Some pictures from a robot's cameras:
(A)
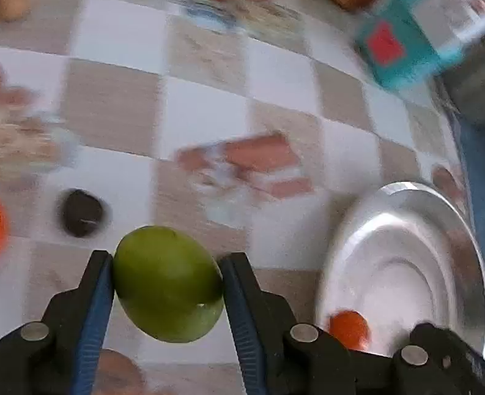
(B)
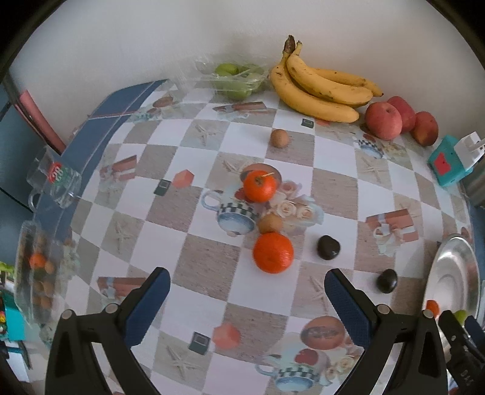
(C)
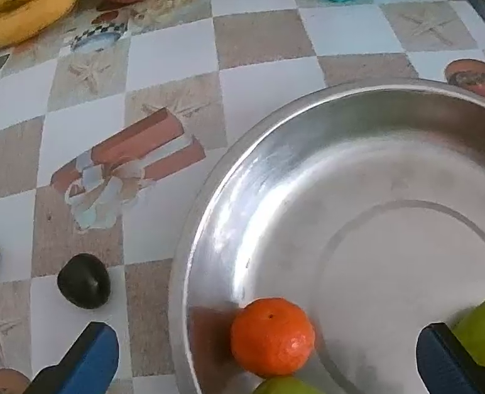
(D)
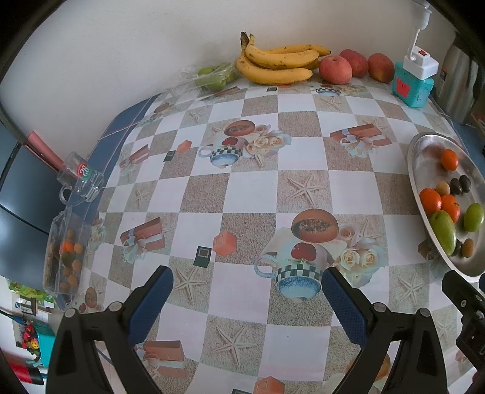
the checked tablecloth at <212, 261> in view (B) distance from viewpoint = 7.8 in
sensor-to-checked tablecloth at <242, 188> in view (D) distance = 9.5 in
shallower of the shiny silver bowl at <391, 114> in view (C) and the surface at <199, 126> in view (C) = the shiny silver bowl at <391, 114> in view (C)
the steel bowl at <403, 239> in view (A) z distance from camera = 12.4 in
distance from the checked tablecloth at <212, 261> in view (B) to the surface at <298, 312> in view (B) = 4.3 in
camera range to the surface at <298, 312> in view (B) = 6.7 in
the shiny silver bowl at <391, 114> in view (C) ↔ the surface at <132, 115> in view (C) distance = 6.4 in
